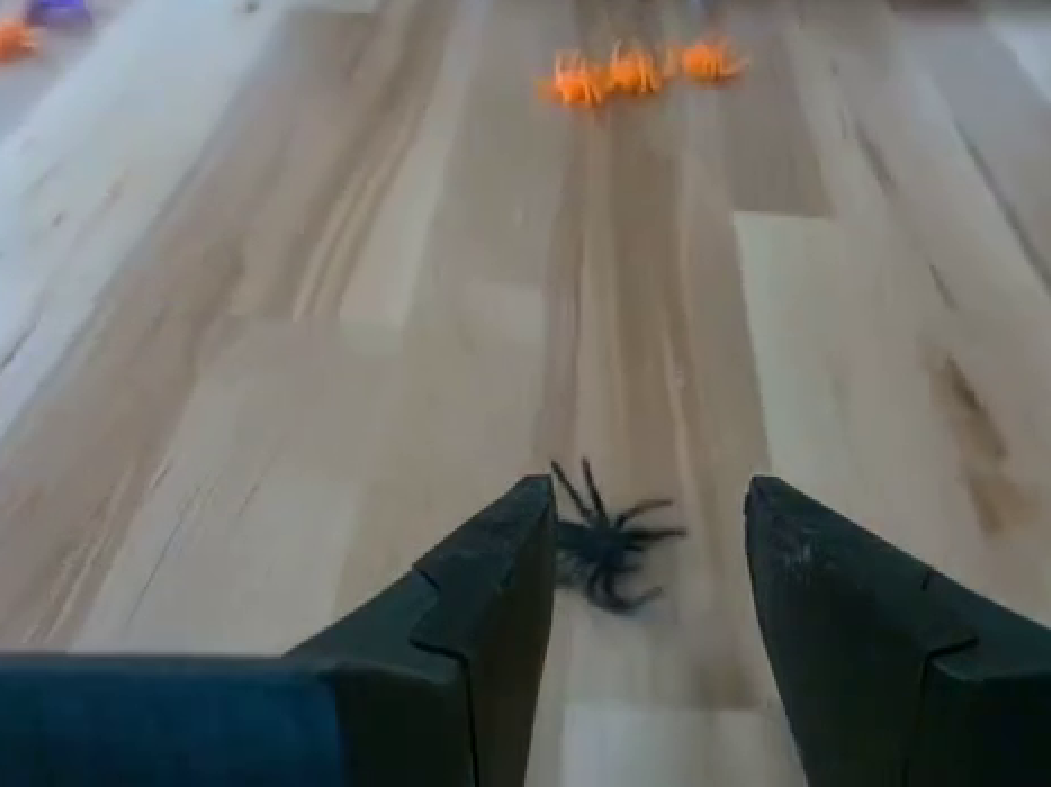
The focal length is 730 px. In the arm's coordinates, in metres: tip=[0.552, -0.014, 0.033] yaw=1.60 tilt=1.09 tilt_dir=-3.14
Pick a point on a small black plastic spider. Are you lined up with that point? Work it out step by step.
Small black plastic spider: pixel (606, 547)
Going straight down, the gripper lands at: (637, 624)
Offset right in the image ≈ -0.007 m
Offset up in the image ≈ 0.015 m
Image right, in the arm's axes = (cos(yaw), sin(yaw)) = (cos(1.60), sin(1.60)) = (-0.029, 1.000)
Image up, in the arm's axes = (-sin(yaw), cos(yaw)) = (-1.000, -0.029)
Move = offset right · image right + offset up · image up = -0.007 · (-0.029, 1.000) + 0.015 · (-1.000, -0.029) = (-0.015, -0.007) m
New position = tip + move = (0.552, -0.014) + (-0.015, -0.007) = (0.537, -0.021) m
Length of the move = √((-0.015)² + (-0.007)²) = 0.017 m
Lined up (within 0.02 m)? 0.017 < 0.02, so yes
